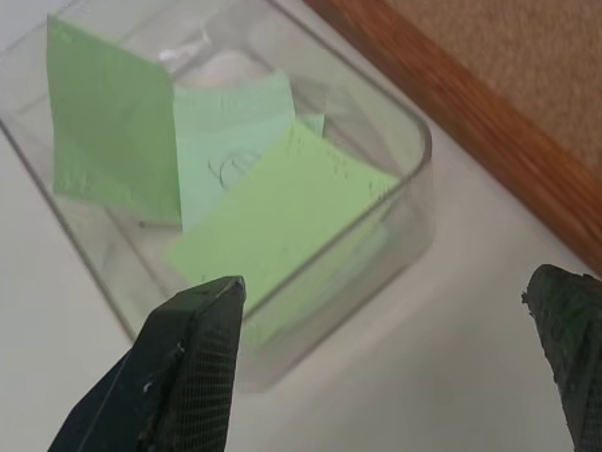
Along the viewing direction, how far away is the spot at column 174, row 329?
about 7.5 cm
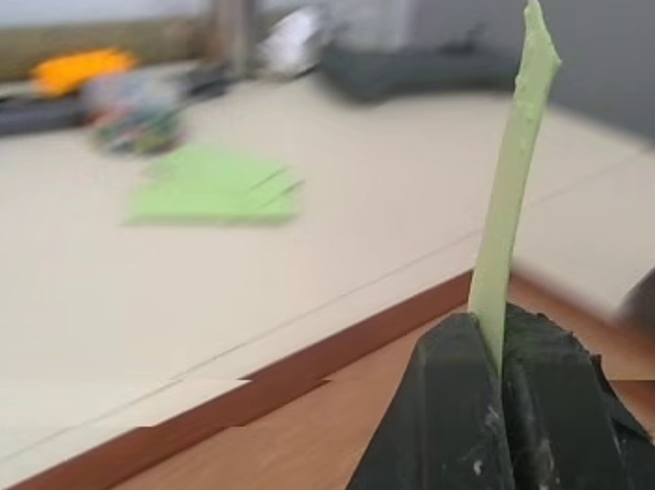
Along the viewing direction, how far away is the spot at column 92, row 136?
about 54.2 cm
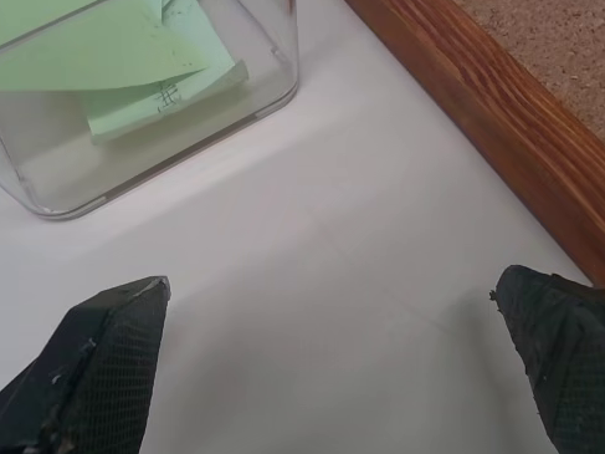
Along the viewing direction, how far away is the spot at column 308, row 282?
about 12.7 cm
